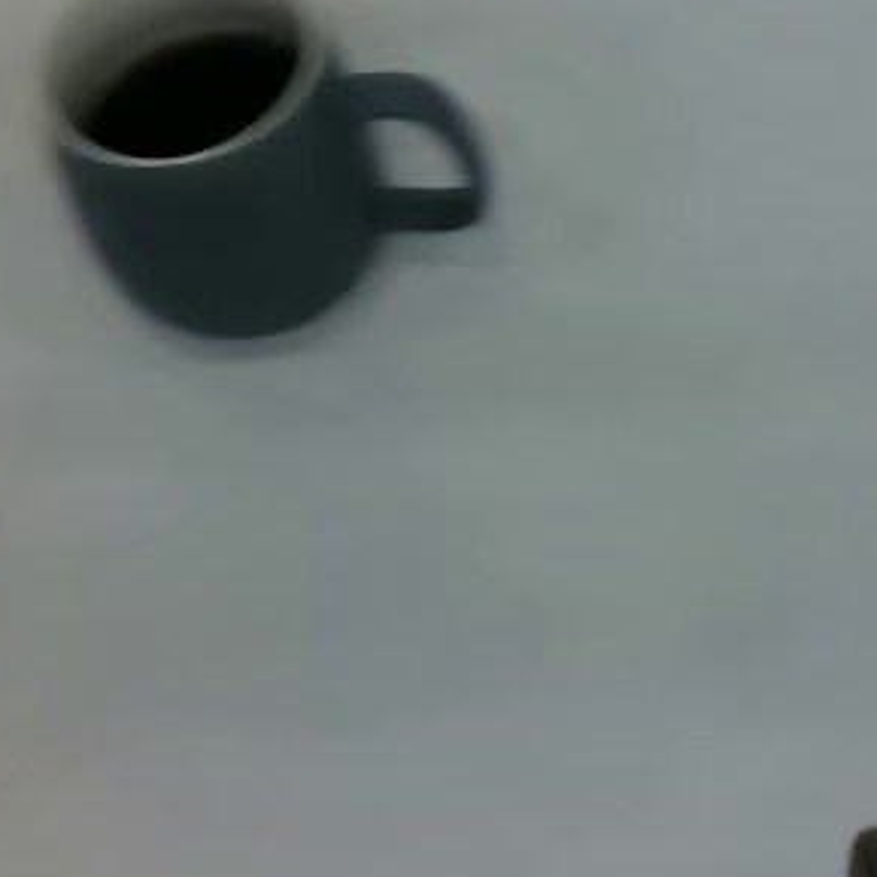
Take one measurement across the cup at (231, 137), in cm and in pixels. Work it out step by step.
Actual size ≈ 9.0 cm
Endpoints: (83, 227), (348, 67)
Size in pixels = √((348 − 83)² + (227 − 67)²) = 310 px
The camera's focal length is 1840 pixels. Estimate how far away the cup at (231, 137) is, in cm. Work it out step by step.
Distance = focal length × actual size ÷ size in pixels = 1840 × 9.0 ÷ 310 = 53.4 cm
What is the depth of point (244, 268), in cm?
54.1
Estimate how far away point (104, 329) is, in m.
0.579
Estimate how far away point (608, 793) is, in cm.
49.5
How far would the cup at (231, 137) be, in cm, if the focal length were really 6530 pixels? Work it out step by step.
Distance = focal length × actual size ÷ size in pixels = 6530 × 9.0 ÷ 310 = 189.6 cm
